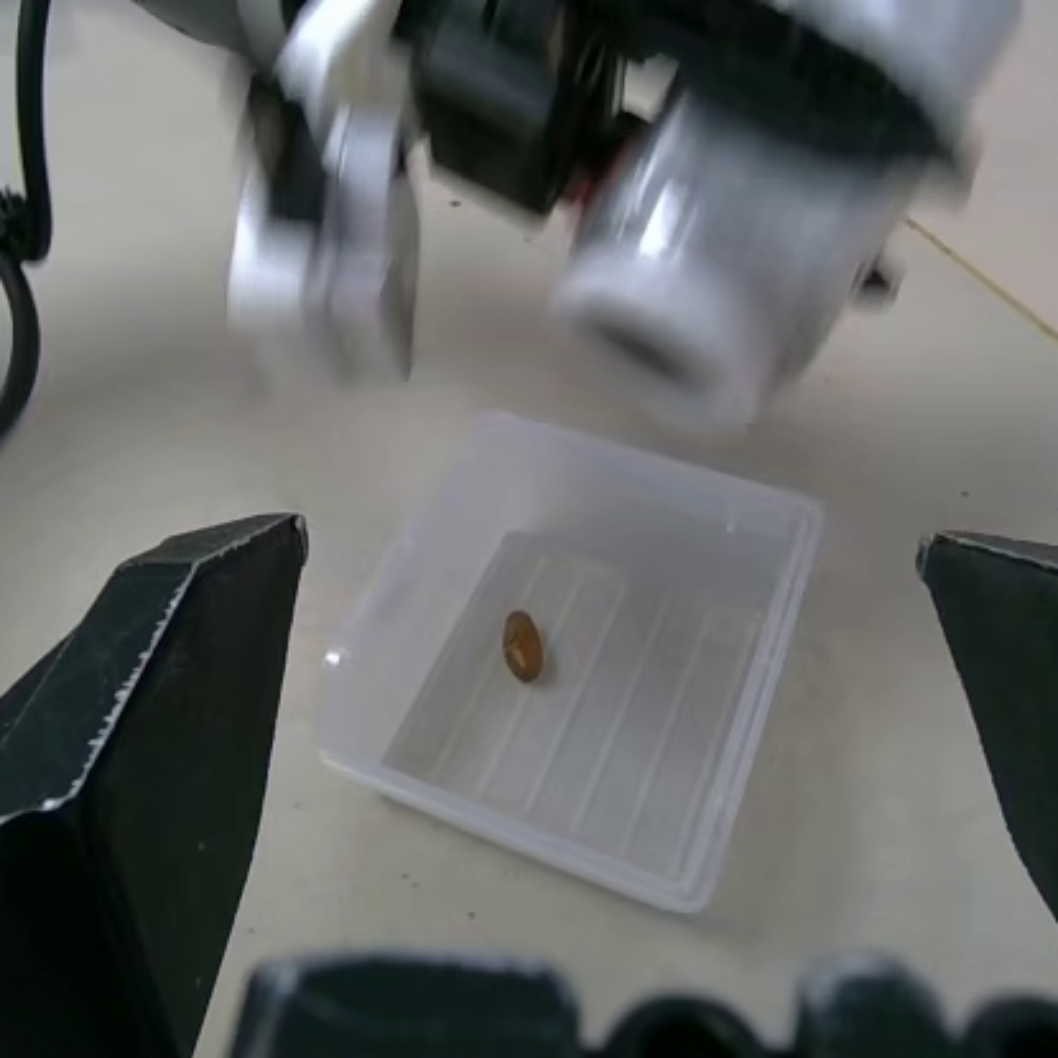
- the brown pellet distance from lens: 275 mm.
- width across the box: 118 mm.
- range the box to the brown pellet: 76 mm.
